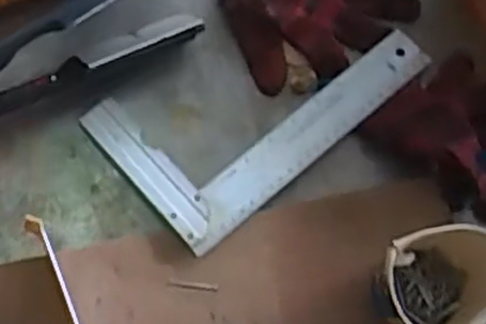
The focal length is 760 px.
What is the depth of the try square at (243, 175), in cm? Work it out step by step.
Opposite edges: (168, 224), (397, 29)
Actual size ≈ 24.4 cm
Size in the image = √((397 - 168)² + (224 - 29)²) = 301 px
Depth = focal length × actual size / size in the image = 760 × 24.4 / 301 = 61.6 cm
